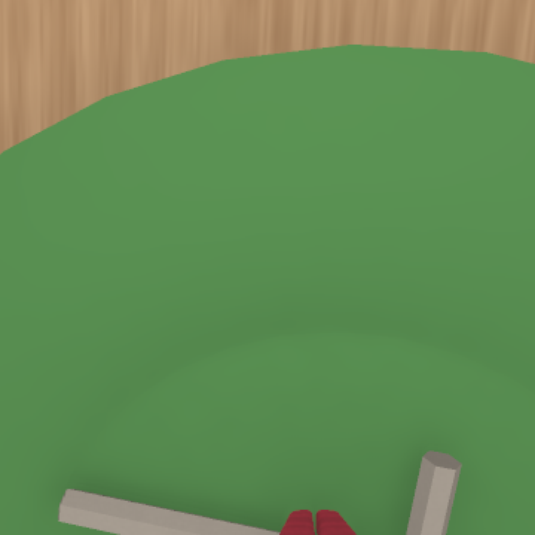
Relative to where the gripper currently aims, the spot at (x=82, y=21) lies 4 centimetres to the left and 8 centimetres up.
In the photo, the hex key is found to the left of the gripper.
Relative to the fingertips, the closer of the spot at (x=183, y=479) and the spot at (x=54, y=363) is the spot at (x=183, y=479).
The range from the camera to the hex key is 10 centimetres.
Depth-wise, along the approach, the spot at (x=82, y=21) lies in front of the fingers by 2 centimetres.
